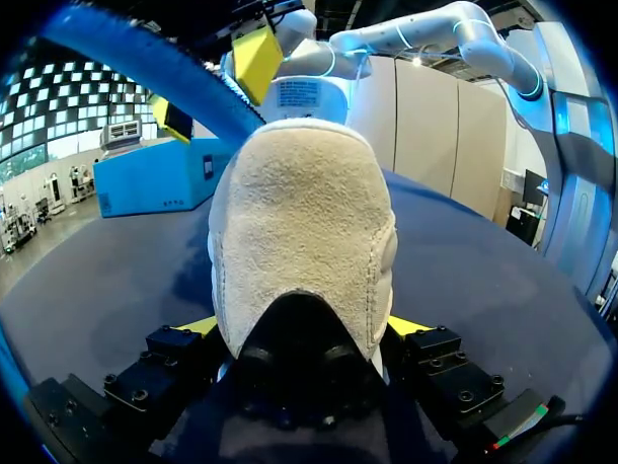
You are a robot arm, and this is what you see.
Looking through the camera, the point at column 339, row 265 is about 7.4 centimeters away.
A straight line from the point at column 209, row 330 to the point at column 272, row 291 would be 4.7 centimeters long.
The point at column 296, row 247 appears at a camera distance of 7.4 centimeters.
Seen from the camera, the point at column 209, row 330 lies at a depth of 8.8 centimeters.
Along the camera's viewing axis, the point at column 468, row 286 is 16.8 centimeters out.
